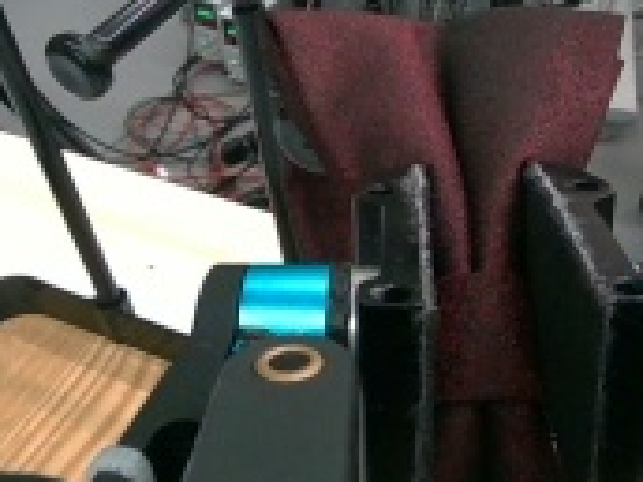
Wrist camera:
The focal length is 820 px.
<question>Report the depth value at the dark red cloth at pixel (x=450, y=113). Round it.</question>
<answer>5 in</answer>
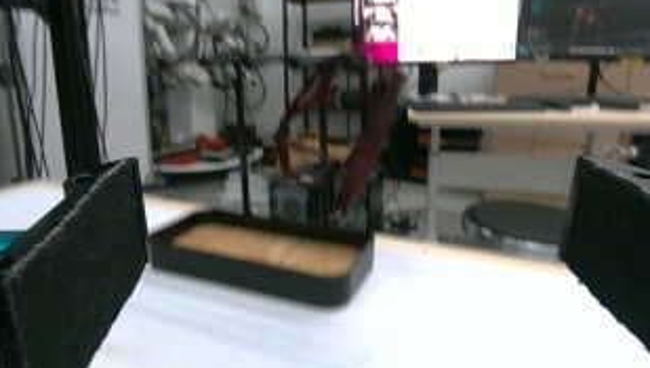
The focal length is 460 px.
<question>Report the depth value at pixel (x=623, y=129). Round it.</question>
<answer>53 in</answer>
